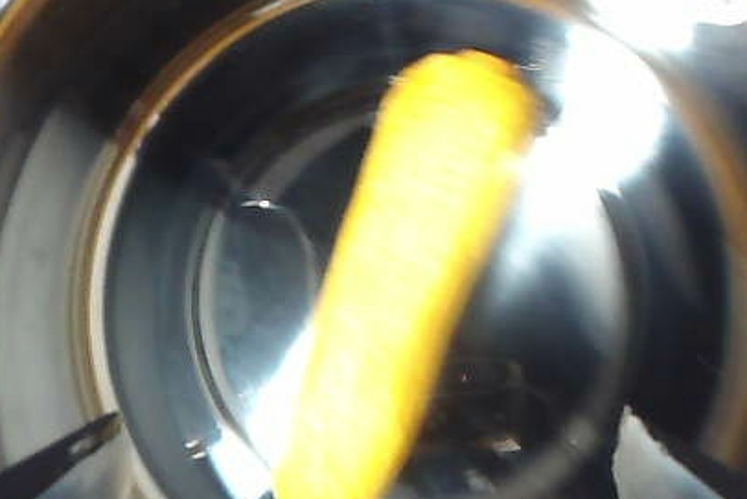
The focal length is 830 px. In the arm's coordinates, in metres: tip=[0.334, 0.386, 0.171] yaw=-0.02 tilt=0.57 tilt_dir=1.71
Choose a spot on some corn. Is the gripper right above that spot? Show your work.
Corn: pixel (459, 115)
Going straight down, the gripper lands at: (398, 435)
Offset right in the picture ≈ 0.015 m
Offset up in the picture ≈ 0.078 m
Picture right, in the arm's axes = (cos(yaw), sin(yaw)) = (cos(-0.02), sin(-0.02)) = (1.000, -0.020)
Picture up, in the arm's axes = (-sin(yaw), cos(yaw)) = (0.020, 1.000)
Move = offset right * picture right + offset up * picture up = 0.015 * (1.000, -0.020) + 0.078 * (0.020, 1.000) = (0.017, 0.078) m
Goal = tip + move = (0.334, 0.386) + (0.017, 0.078) = (0.351, 0.464) m
Distance to move = sqrt(0.017^2 + 0.078^2) = 0.080 m
Lined up (within 0.02 m)? 0.080 >= 0.02, so no
